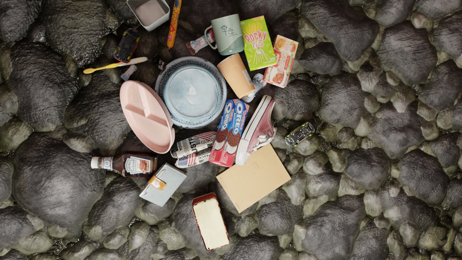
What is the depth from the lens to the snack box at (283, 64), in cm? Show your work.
Opposite edges: (288, 38), (273, 85)
Physical size parallel to the image plane ≈ 15.5 cm
Size in pixels = √((288 − 273)² + (85 − 38)²) = 49 px
Focal length ≈ 330 px
Distance from the camera = focal length × physical size ÷ size in pixels = 330 × 15.5 ÷ 49 = 104.4 cm
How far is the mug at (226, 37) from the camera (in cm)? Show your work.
Opposite edges: (219, 18), (228, 55)
Physical size parallel to the image plane ≈ 11.4 cm
Size in pixels = √((228 − 219)² + (55 − 18)²) = 38 px
Distance from the camera = focal length × physical size ÷ size in pixels = 330 × 11.4 ÷ 38 = 99.0 cm
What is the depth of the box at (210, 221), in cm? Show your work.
Opposite edges: (202, 195), (218, 248)
Physical size parallel to the image plane ≈ 17.8 cm
Size in pixels = √((218 − 202)² + (248 − 195)²) = 55 px
Distance from the camera = focal length × physical size ÷ size in pixels = 330 × 17.8 ÷ 55 = 106.8 cm
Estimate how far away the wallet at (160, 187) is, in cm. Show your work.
Opposite edges: (176, 168), (149, 201)
Physical size parallel to the image plane ≈ 13.4 cm
Size in pixels = √((176 − 149)² + (201 − 168)²) = 43 px
Distance from the camera = focal length × physical size ÷ size in pixels = 330 × 13.4 ÷ 43 = 102.8 cm
